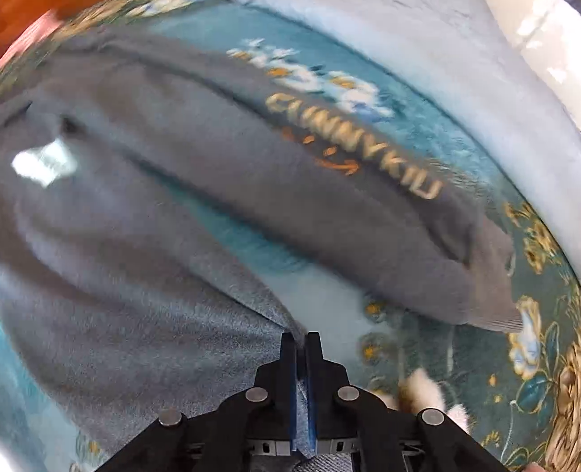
Measured from the camera, the pants at (128, 213) is 0.176 m away.
Measured from the camera, the point at (101, 91) is 0.233 m away.
Measured from the camera, the point at (257, 136) is 0.212 m away.
Measured from the camera, the point at (247, 112) is 0.227 m away.
